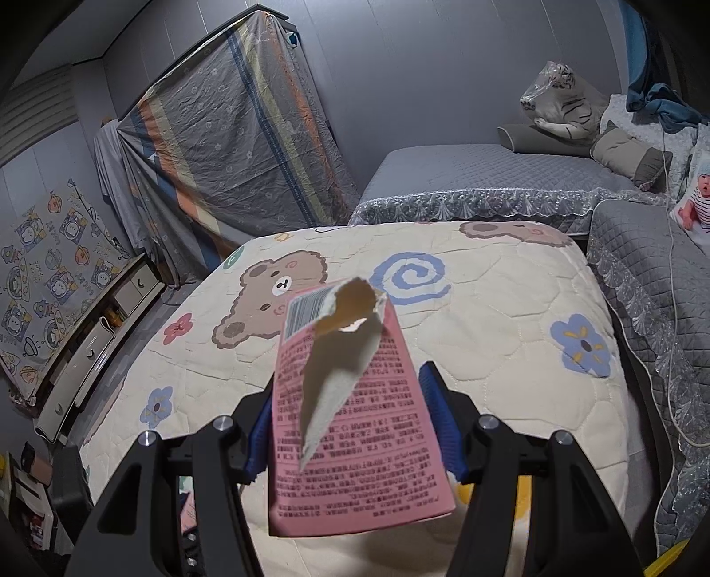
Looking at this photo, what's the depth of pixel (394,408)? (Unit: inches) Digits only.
3
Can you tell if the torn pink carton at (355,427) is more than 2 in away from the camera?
yep
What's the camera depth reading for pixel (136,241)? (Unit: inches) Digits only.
75
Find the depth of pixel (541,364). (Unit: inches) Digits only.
8
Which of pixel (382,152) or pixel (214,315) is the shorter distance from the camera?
pixel (214,315)
